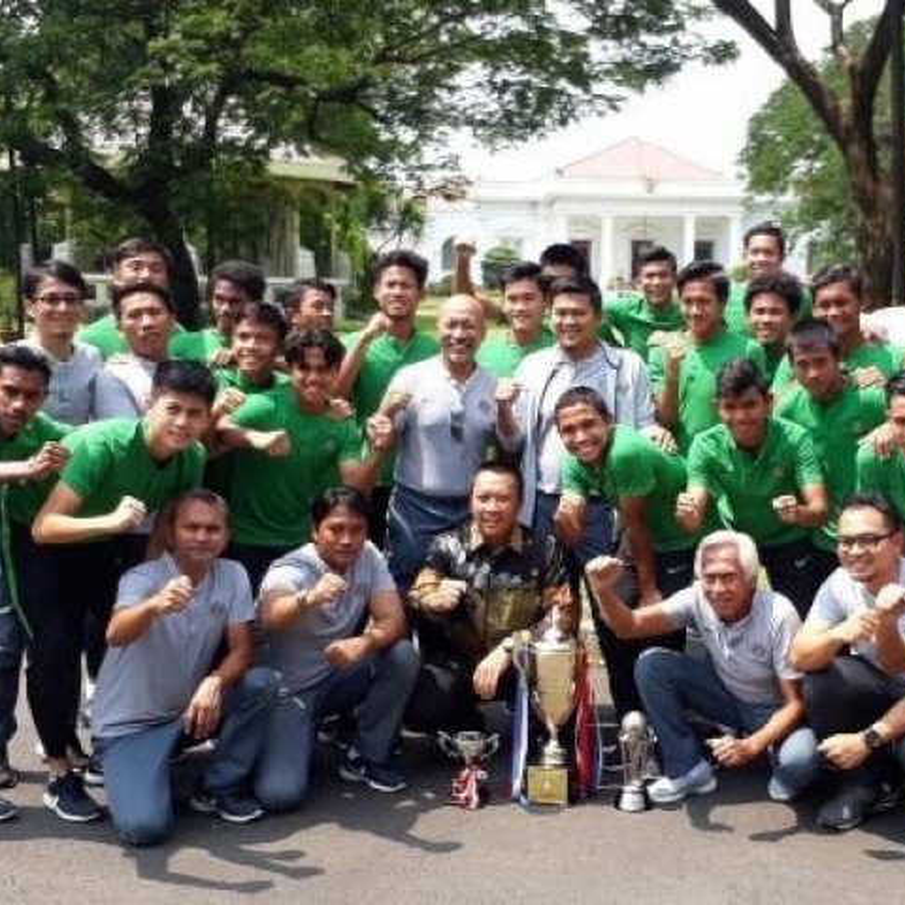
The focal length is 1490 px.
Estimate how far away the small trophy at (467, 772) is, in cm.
521.5
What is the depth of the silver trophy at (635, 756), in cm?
520.7
